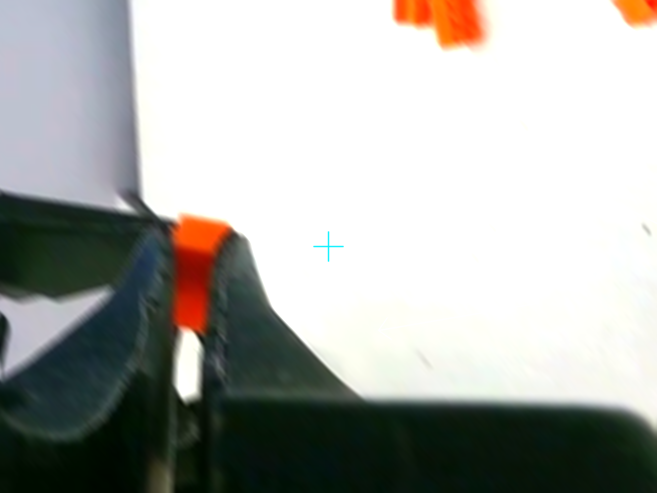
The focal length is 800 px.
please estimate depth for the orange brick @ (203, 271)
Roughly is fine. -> Around 119 mm.
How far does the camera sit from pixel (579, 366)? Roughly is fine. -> Around 368 mm.
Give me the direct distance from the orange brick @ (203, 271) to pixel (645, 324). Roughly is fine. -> Around 258 mm.
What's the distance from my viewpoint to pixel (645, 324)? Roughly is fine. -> Around 333 mm.
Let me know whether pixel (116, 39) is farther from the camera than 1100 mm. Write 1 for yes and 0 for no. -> 0
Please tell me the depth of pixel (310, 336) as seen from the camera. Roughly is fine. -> Around 560 mm.
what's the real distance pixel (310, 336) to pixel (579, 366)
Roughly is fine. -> Around 227 mm.
